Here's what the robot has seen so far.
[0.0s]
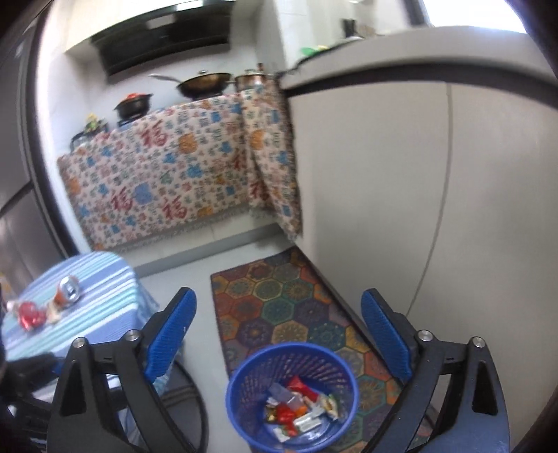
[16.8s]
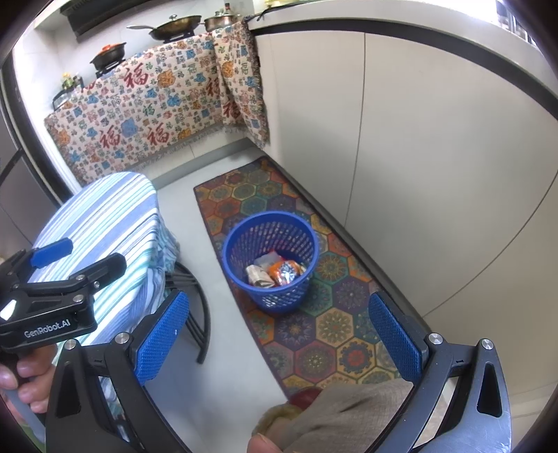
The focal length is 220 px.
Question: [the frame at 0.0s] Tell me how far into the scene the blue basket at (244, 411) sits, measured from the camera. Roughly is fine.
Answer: I'd say 319 millimeters.

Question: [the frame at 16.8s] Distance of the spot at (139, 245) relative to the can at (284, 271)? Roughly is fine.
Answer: Roughly 443 millimeters.

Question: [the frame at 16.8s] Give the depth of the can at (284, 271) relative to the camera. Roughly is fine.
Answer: Around 662 millimeters.

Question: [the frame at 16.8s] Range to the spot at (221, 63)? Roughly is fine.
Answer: It's about 747 millimeters away.

